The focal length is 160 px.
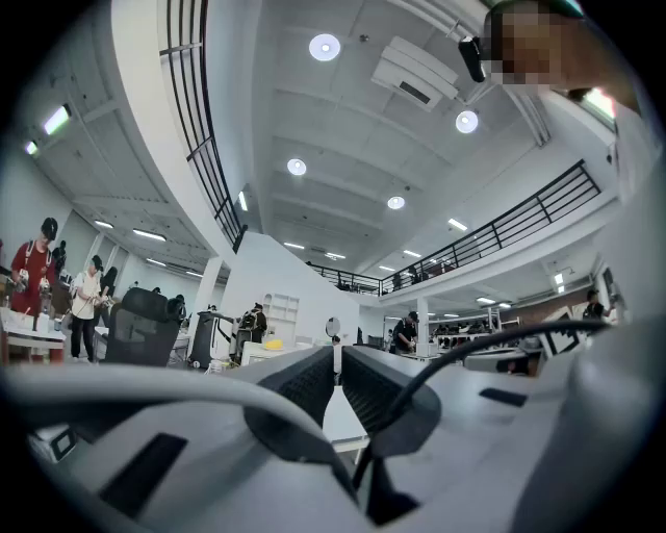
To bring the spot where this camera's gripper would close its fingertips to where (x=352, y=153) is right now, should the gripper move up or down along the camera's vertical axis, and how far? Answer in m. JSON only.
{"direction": "up", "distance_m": 3.729}

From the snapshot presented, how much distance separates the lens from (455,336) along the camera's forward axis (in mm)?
3158

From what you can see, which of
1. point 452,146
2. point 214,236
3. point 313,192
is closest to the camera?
point 214,236

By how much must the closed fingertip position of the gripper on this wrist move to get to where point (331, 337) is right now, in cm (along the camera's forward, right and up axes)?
(408.2, -8.7, -190.7)

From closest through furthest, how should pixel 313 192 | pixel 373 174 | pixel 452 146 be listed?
pixel 452 146 < pixel 373 174 < pixel 313 192

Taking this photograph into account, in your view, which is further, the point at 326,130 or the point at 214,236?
the point at 326,130

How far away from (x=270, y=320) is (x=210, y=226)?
261.9cm

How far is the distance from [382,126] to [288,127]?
8.967ft

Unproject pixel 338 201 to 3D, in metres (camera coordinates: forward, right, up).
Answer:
(6.216, 0.185, 2.775)

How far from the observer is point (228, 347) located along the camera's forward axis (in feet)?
8.25

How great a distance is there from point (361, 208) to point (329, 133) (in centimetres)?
322.2

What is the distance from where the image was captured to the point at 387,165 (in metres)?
4.54

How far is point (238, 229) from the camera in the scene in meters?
4.49

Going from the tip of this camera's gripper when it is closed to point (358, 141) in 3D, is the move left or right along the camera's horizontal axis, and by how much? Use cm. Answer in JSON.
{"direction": "right", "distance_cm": 72.5}

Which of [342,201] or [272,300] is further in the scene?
[342,201]

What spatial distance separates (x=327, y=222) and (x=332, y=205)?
100.6 cm

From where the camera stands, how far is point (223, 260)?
136.57 inches

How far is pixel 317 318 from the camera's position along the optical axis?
4.26 m

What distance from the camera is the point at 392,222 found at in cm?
674.5

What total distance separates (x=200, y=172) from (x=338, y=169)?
4252 mm

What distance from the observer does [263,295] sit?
4.00 m

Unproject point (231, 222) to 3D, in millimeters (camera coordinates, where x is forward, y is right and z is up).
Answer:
(3896, -2909, 1303)

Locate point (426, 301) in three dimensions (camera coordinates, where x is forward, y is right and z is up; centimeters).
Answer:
(454.7, 293.4, -106.4)

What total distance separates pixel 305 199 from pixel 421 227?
16.687 ft

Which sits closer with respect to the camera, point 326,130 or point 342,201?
point 326,130

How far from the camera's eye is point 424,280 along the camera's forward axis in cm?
484.5

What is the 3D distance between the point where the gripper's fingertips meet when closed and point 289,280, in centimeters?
446.6
